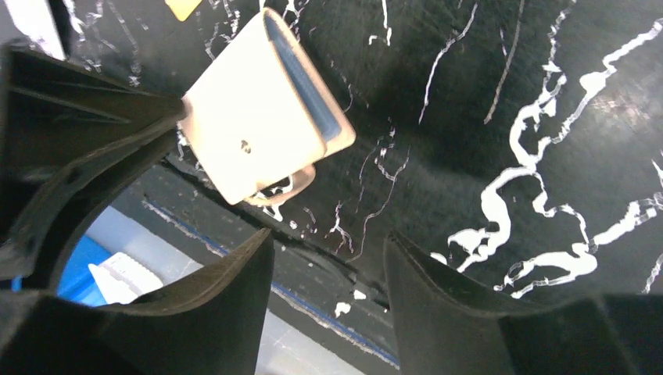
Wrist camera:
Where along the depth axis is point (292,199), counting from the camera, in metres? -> About 0.245 metres.
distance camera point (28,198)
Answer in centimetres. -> The depth is 13.6 centimetres.
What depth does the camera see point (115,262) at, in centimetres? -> It's about 47.9 centimetres away.
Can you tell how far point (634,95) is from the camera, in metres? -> Around 0.120 metres.
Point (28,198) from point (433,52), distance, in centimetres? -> I'd say 17.8 centimetres.
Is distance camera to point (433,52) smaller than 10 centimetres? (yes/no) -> no
